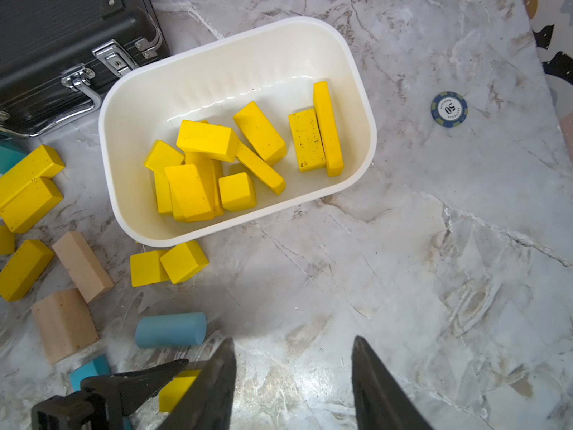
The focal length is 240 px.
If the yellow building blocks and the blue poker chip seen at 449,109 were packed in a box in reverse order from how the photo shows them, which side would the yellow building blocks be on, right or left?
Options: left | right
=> right
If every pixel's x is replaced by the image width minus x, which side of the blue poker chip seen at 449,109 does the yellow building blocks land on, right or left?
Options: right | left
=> right
